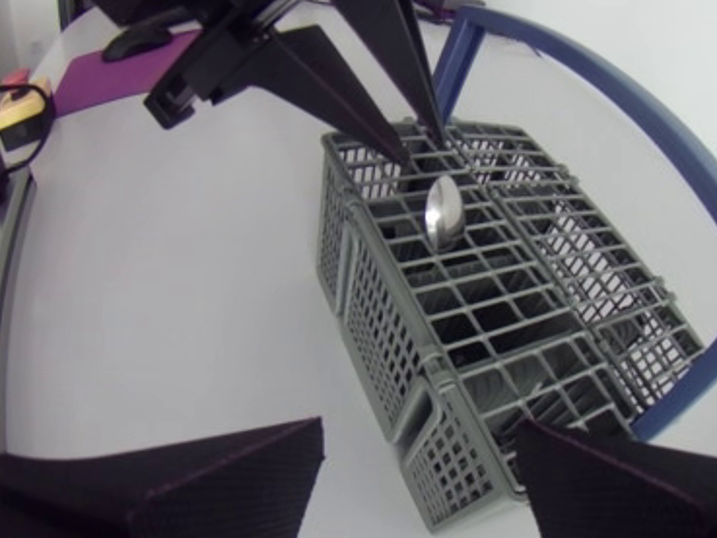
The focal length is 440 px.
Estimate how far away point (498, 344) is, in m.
0.18
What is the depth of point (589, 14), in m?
0.68
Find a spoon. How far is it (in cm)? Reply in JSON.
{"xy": [443, 208], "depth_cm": 19.3}
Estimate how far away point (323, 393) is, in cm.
27.4
